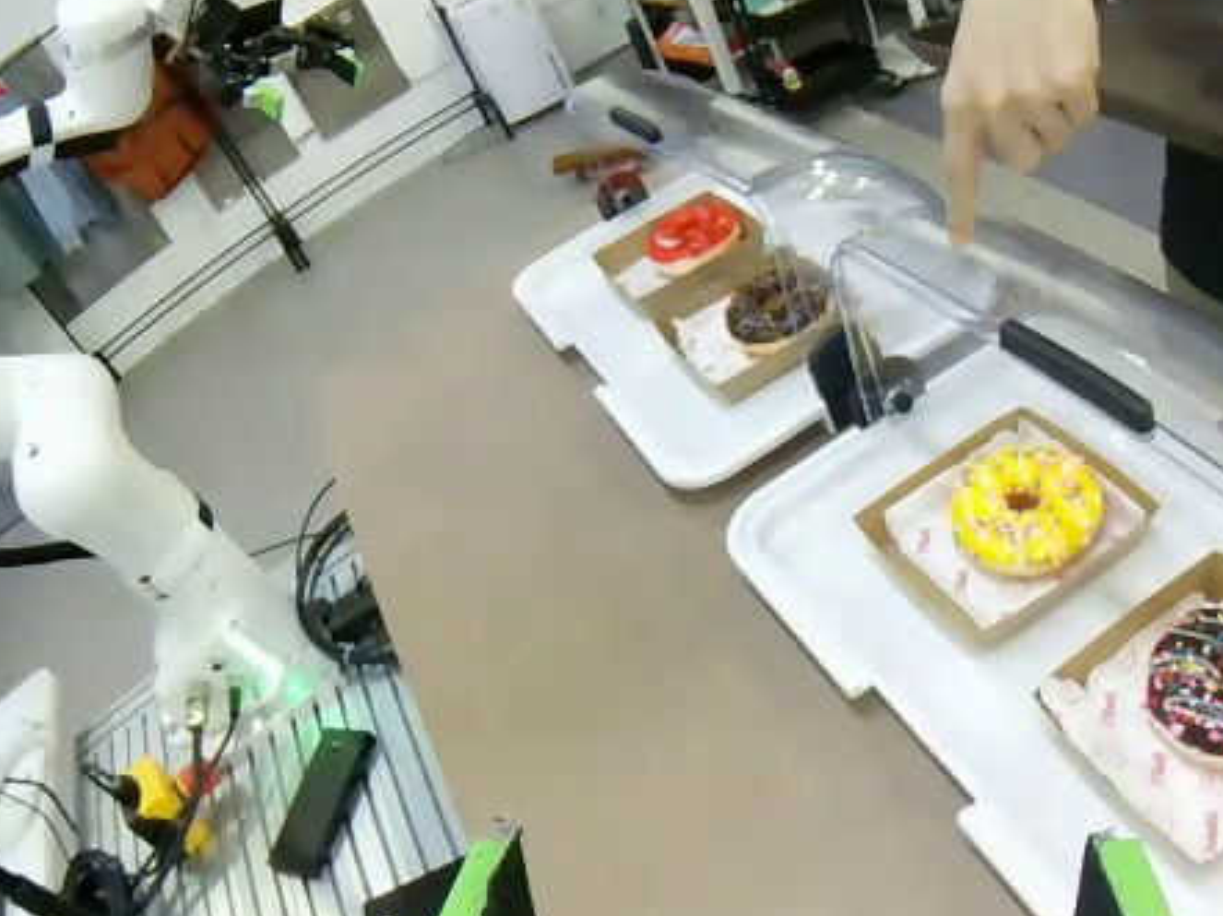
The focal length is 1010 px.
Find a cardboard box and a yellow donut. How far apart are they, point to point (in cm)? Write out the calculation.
Cardboard box: at (983, 635), depth ≈ 56.6 cm
Yellow donut: at (1025, 510), depth ≈ 61.4 cm
Offset across the image ≈ 8.4 cm
Depth offset = 61.4 − 56.6 = 4.8 cm
Distance = √(offset across the image² + depth offset²) = √(8.4² + 4.8²) = 9.7 cm
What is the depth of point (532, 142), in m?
3.600
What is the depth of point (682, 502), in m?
0.740
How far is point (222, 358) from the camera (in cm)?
331.4
